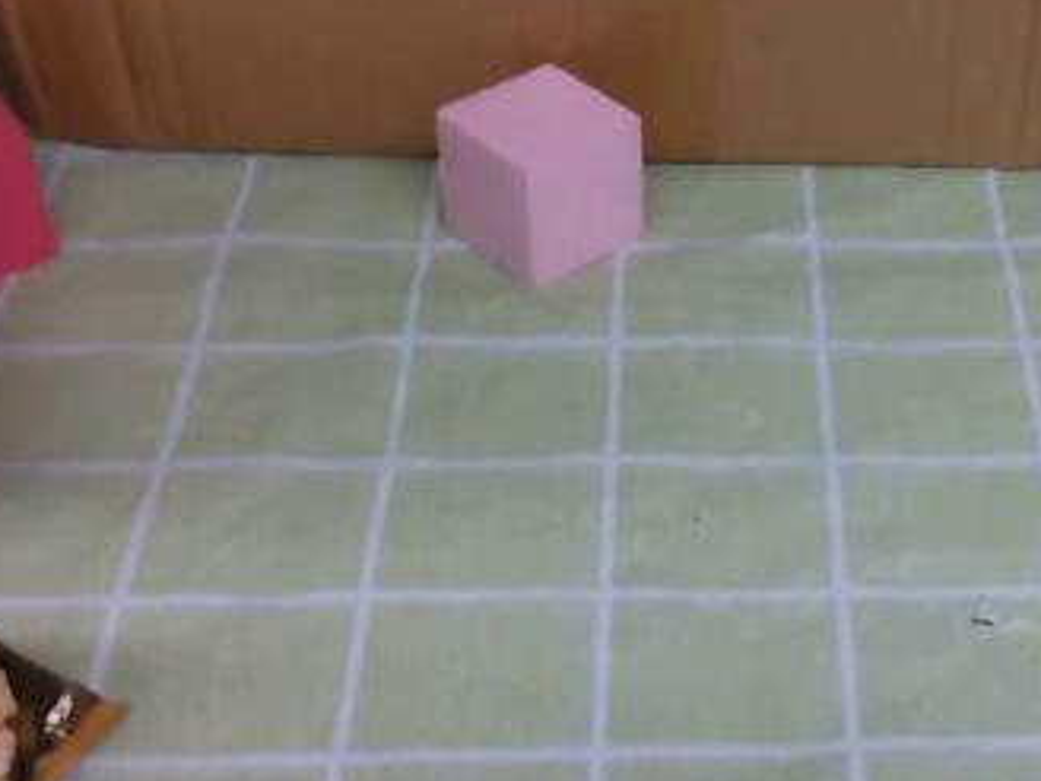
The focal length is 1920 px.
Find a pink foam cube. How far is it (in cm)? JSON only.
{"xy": [541, 169], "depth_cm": 49.1}
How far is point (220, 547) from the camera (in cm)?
43.6
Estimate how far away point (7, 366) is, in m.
0.476
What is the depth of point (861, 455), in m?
0.472
